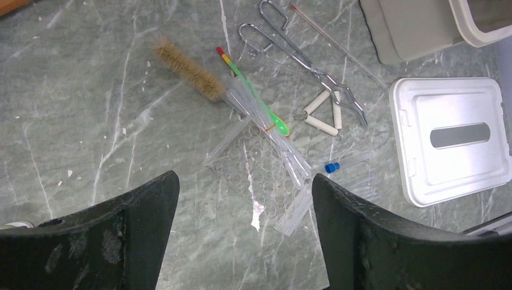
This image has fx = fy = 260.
Input: left or right of the gripper, the beige bin at (416,26)?
Output: right
Input: To grab the small brush at (191,72), do I steer left or right?
Output: left
Input: Compute the distance along the gripper's forward axis from the finger tips to the small brush at (191,72).
Output: 0.172 m
Input: How far must the jaws travel forward to reach the level of the beige bin at (416,26)?
Output: 0.262 m
